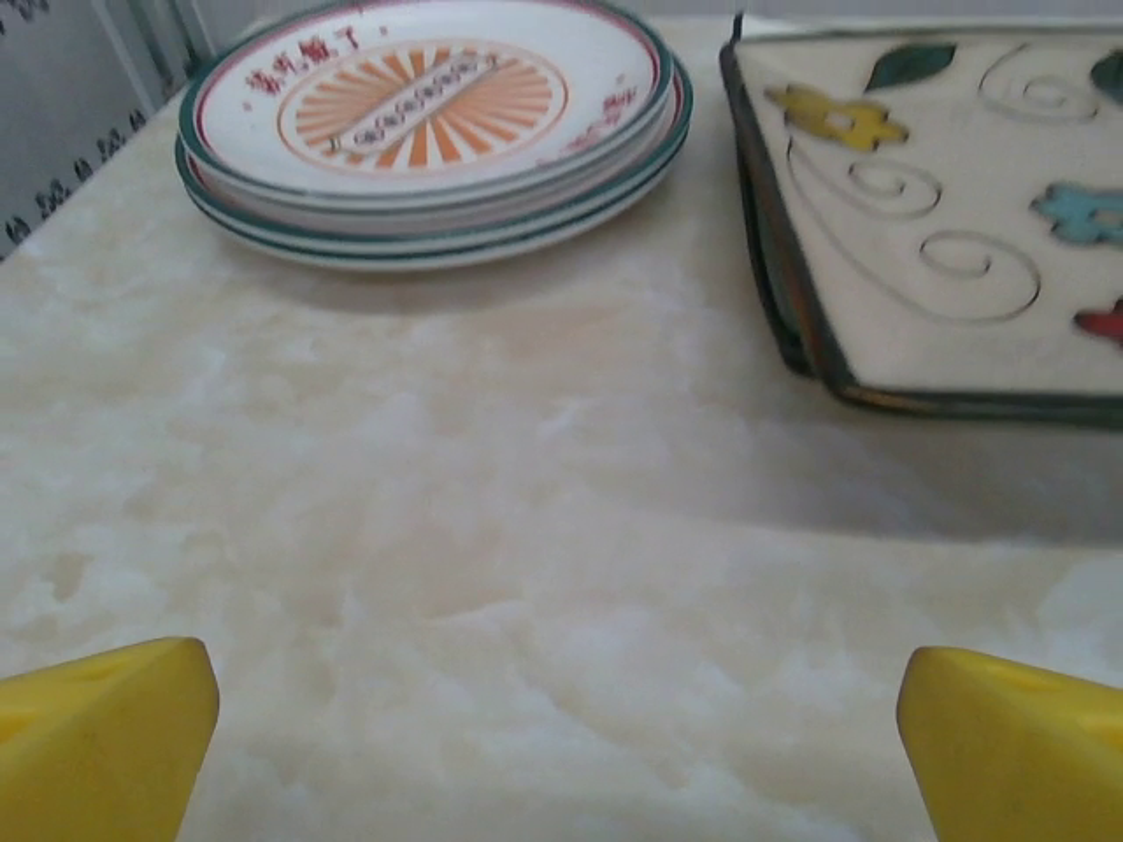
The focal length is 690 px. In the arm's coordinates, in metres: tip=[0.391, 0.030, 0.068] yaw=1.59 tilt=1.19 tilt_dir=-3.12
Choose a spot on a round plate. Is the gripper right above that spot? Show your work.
Round plate: pixel (399, 104)
Where the gripper would land: (560, 792)
Offset right in the image ≈ -0.061 m
Offset up in the image ≈ 0.235 m
Image right, in the arm's axes = (cos(yaw), sin(yaw)) = (cos(1.59), sin(1.59)) = (-0.019, 1.000)
Image up, in the arm's axes = (-sin(yaw), cos(yaw)) = (-1.000, -0.019)
Move = offset right · image right + offset up · image up = -0.061 · (-0.019, 1.000) + 0.235 · (-1.000, -0.019) = (-0.234, -0.065) m
Target = tip + move = (0.391, 0.030) + (-0.234, -0.065) = (0.157, -0.035) m
Length of the move = √((-0.234)² + (-0.065)²) = 0.243 m
Lined up (within 0.02 m)? 0.243 ≥ 0.02, so no
